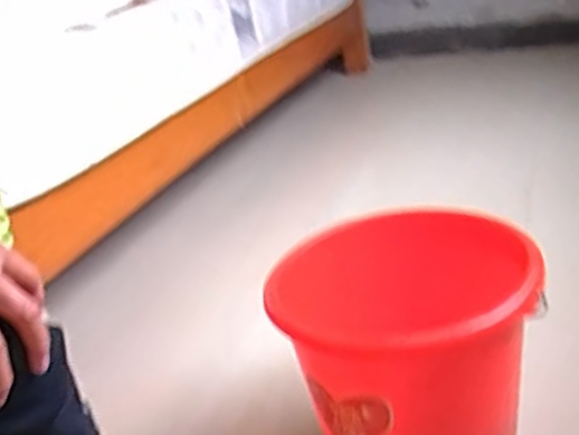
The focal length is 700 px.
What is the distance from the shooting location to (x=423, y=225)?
81.8 centimetres

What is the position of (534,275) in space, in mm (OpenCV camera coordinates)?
(257, 60, 703)

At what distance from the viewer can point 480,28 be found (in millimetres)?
2632

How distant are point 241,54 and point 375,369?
48.74 inches

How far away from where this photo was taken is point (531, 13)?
2.520m

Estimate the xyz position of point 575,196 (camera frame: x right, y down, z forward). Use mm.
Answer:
(823, -63, 1943)

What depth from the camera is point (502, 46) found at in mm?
2601

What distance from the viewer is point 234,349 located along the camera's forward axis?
1337 millimetres

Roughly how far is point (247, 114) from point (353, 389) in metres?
1.207

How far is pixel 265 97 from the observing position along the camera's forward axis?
1.836m

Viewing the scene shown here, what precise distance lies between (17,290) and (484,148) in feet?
6.428

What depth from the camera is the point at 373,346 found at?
0.637 metres

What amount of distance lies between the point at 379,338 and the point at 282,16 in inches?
56.58

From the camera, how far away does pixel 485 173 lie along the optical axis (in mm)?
2138

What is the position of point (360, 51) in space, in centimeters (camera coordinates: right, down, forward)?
(27.2, -60.4, 264.1)

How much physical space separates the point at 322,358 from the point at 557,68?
1.943 meters

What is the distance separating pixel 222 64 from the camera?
66.73 inches
